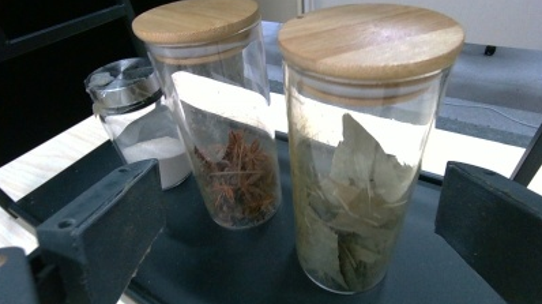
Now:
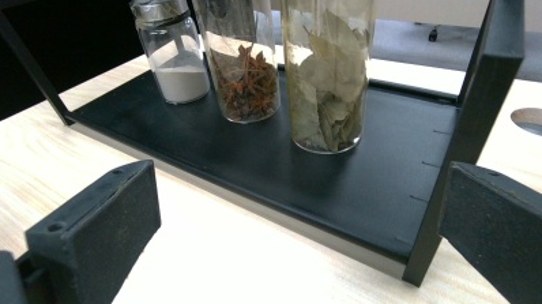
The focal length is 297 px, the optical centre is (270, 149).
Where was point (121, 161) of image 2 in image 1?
hidden
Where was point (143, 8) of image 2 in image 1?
[102, 93]
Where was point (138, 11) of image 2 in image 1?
[95, 95]
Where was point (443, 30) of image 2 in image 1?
hidden
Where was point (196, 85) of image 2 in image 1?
[176, 169]
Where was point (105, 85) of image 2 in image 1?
[68, 151]
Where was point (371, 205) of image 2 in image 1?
out of view
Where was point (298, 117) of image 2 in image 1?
[310, 249]
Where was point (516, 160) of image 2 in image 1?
out of view
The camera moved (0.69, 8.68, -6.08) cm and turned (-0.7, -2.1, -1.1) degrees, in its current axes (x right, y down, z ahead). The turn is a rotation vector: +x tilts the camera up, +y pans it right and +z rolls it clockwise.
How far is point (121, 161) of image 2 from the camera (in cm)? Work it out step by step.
In image 1: hidden, so can't triangulate
Estimated depth ≈ 28.6 cm
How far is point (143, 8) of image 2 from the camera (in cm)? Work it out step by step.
In image 1: (102, 93)
Lens distortion: small
Corrected for the turn = (102, 93) rotated by (0.7, 2.1, 1.1) degrees = (117, 87)
Disparity in y = 87 - 8 = 79 px
Pixels from centre = 87 - 149 = -62 px
Depth = (focal length · move down - pixels from centre · move ahead) / disparity = (297 · 8.68 - (-62) · (-6.08)) / 79 = (2577.96 - 376.96) / 79 = 2201 / 79 = 27.9 cm
